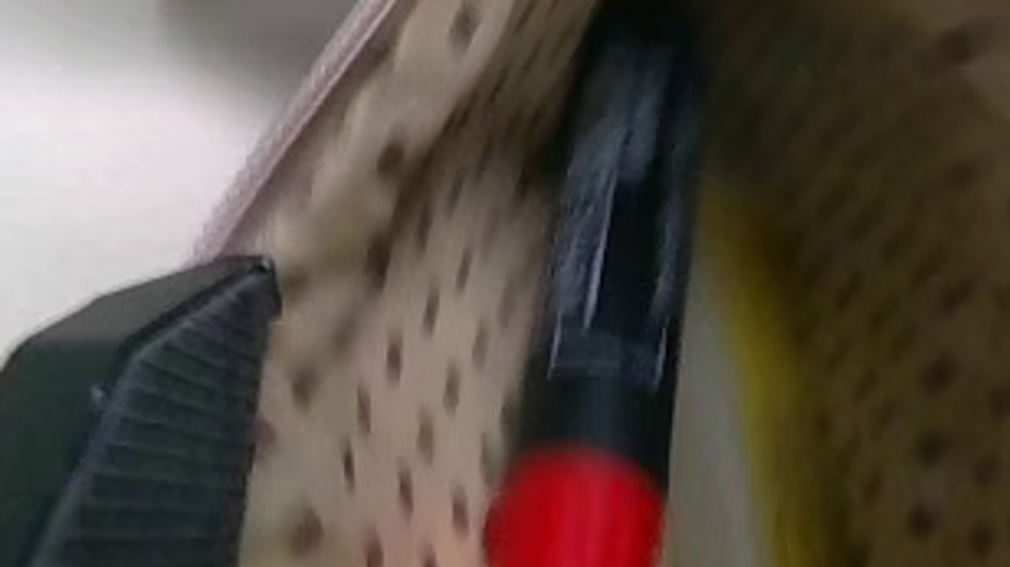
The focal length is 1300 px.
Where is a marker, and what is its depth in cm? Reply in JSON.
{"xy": [582, 499], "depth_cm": 14.9}
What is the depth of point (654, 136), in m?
0.17
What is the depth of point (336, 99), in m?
0.12
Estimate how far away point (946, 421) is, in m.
0.17
